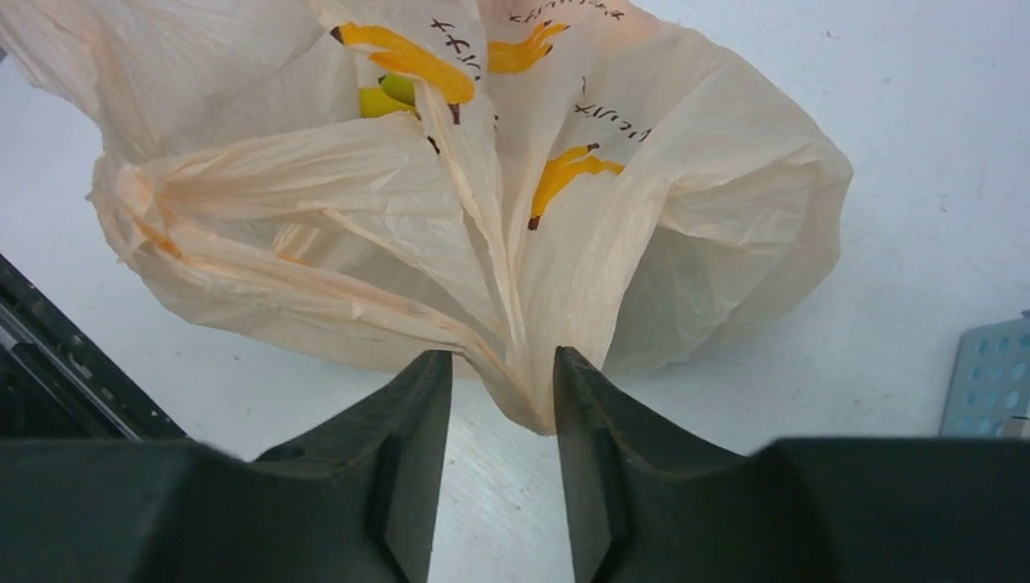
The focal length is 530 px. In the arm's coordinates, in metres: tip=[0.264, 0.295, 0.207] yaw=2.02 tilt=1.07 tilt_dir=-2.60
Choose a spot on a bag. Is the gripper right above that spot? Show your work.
Bag: pixel (588, 199)
Where the gripper would land: (505, 357)
Error right in the picture ≈ 0.026 m
Error up in the picture ≈ 0.056 m
Picture right, in the arm's axes = (cos(yaw), sin(yaw)) = (cos(2.02), sin(2.02)) = (-0.434, 0.901)
Picture up, in the arm's axes = (-sin(yaw), cos(yaw)) = (-0.901, -0.434)
Move = error right × picture right + error up × picture up = 0.026 × (-0.434, 0.901) + 0.056 × (-0.901, -0.434) = (-0.062, -0.001) m
Target = tip + move = (0.264, 0.295) + (-0.062, -0.001) = (0.202, 0.294) m
Length of the move = √((-0.062)² + (-0.001)²) = 0.062 m
Lined up (within 0.02 m)? 0.062 ≥ 0.02, so no
